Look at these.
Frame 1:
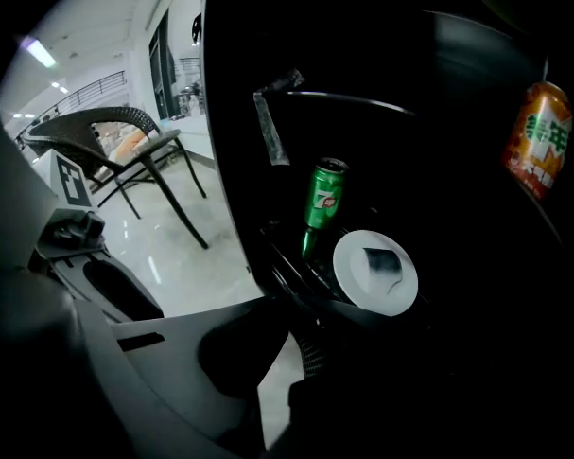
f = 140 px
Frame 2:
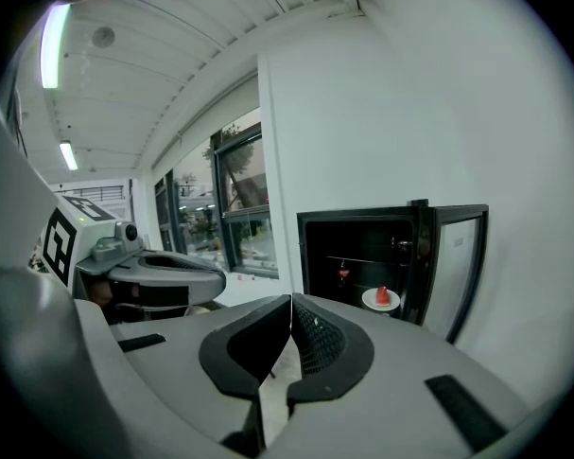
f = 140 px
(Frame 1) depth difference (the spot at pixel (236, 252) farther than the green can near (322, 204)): 31.9 cm
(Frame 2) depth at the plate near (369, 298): 49.3 cm
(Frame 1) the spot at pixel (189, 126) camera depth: 96.4 cm
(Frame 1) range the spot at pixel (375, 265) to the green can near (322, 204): 12.0 cm
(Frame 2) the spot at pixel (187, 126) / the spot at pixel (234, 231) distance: 182.5 cm
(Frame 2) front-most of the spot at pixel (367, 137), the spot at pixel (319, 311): The spot at pixel (319, 311)
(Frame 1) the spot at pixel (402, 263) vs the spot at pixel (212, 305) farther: The spot at pixel (212, 305)
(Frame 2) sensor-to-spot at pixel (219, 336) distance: 4.0 cm
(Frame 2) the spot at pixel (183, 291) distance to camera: 10.1 cm
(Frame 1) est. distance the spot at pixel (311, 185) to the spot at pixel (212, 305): 45.0 cm
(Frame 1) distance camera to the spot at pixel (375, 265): 18.7 cm
